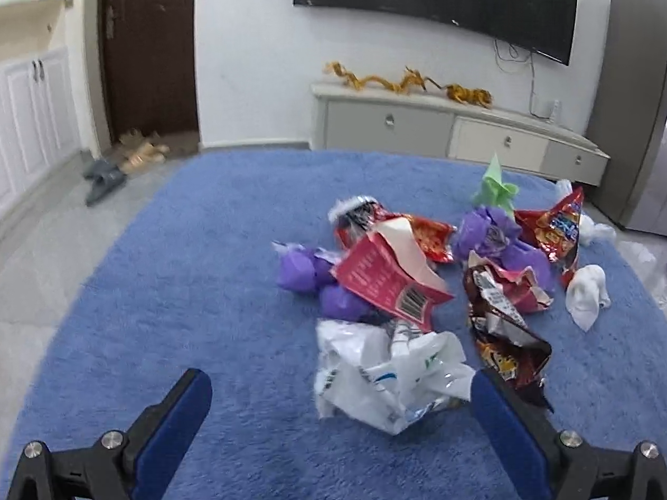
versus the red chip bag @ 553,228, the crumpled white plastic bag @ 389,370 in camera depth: closer
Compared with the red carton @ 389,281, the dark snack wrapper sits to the right in the photo.
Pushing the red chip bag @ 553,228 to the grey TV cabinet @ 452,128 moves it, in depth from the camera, farther
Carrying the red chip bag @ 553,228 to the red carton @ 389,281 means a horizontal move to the left in the frame.
